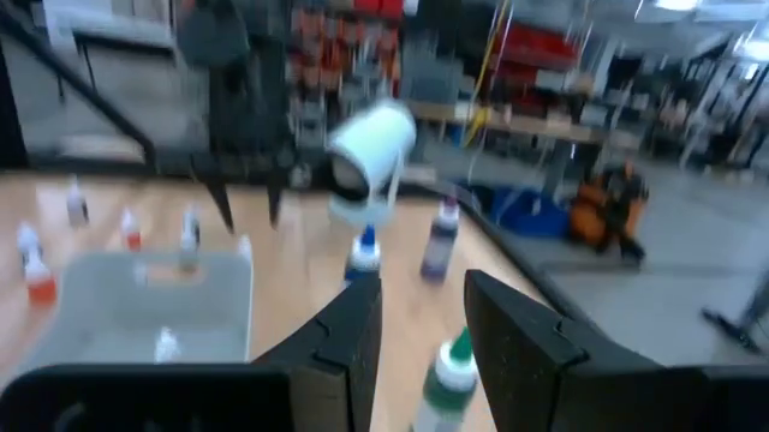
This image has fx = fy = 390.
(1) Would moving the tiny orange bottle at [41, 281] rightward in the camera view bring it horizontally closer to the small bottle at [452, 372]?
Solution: yes
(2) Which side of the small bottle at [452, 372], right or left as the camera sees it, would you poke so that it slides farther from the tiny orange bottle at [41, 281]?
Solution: left
